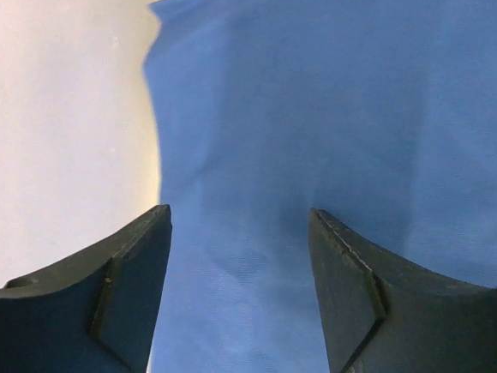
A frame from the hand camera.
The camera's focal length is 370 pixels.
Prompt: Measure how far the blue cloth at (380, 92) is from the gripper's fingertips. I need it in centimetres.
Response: 7.0 centimetres

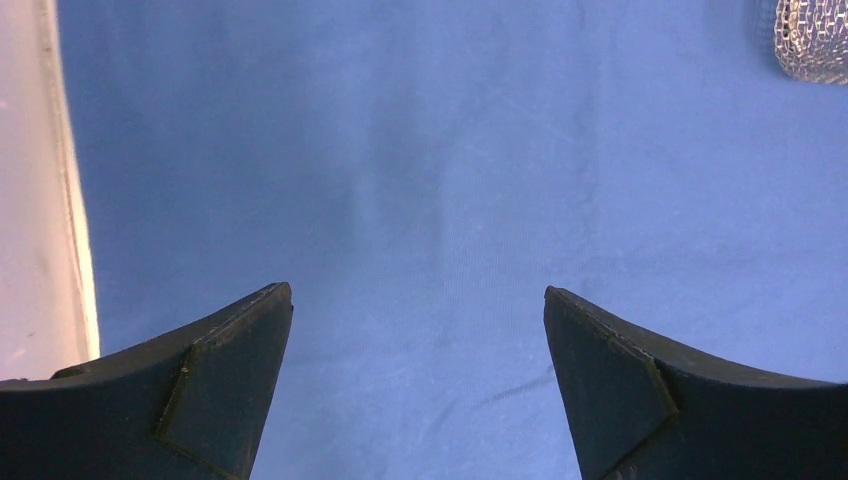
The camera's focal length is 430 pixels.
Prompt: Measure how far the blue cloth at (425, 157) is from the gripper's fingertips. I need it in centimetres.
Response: 11.2 centimetres

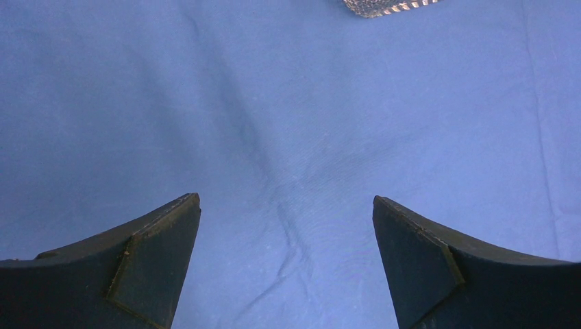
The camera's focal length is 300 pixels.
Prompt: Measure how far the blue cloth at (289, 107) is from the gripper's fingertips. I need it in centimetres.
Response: 11.4 centimetres

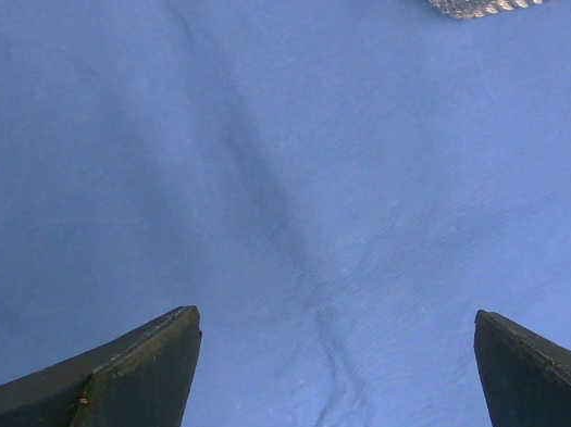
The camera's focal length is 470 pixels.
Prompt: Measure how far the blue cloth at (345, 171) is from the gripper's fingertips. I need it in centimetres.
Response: 11.6 centimetres

